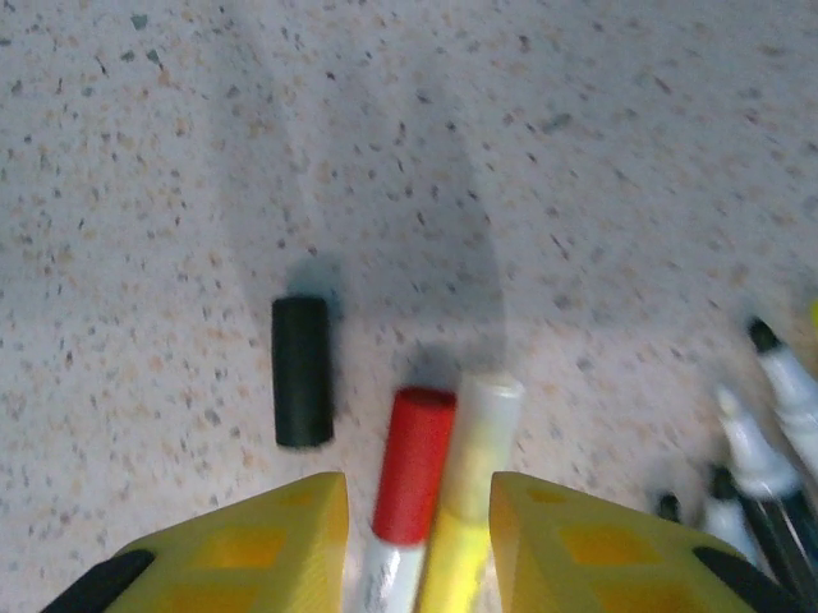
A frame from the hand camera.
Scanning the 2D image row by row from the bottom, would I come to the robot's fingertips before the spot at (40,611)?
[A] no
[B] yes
A

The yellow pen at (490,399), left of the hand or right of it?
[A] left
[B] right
B

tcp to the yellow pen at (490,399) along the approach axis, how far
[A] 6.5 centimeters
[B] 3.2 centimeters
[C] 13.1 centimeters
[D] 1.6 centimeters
B

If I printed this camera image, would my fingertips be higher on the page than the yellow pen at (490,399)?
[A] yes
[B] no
B

